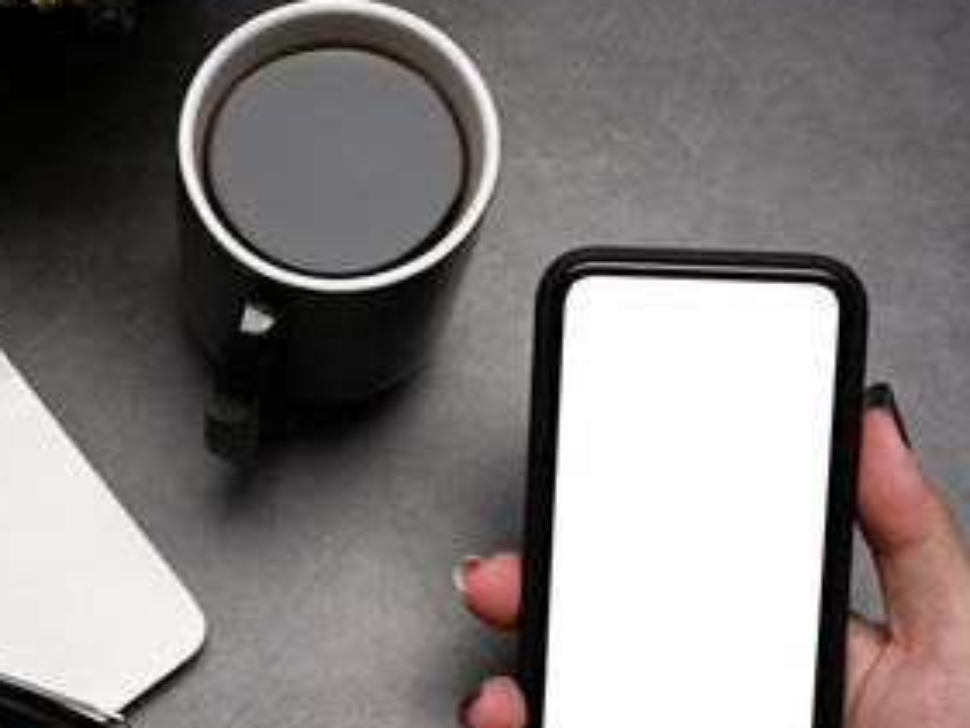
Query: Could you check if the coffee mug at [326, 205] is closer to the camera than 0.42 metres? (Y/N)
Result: N
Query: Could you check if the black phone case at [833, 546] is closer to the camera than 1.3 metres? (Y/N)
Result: Y
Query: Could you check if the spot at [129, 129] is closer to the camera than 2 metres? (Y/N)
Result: Y
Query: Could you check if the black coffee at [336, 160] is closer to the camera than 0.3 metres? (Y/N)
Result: N
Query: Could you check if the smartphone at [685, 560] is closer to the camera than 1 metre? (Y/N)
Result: Y
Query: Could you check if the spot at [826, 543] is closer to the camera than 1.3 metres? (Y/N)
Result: Y
